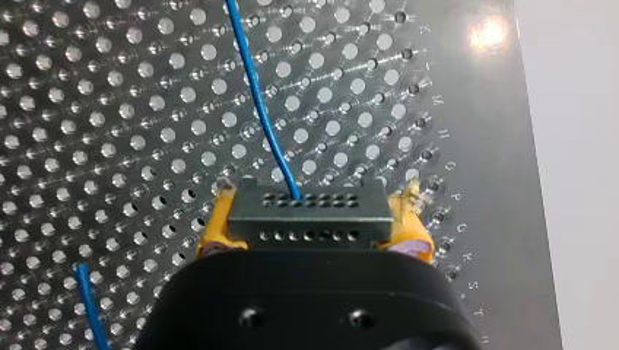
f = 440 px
The camera is separated from the spot at (203, 267) by eight centimetres.
The vector from the spot at (564, 244) to the spot at (203, 267) has a length of twenty-seven centimetres.
As far as I can tell, the spot at (356, 130) is twenty-six centimetres from the camera.
Measured from the camera, the spot at (100, 305) is thirty-one centimetres away.
The actual distance between the spot at (554, 24) and the spot at (402, 245) is close to twenty-one centimetres.
For the spot at (402, 245) versus the spot at (554, 24), closer to the camera is the spot at (402, 245).
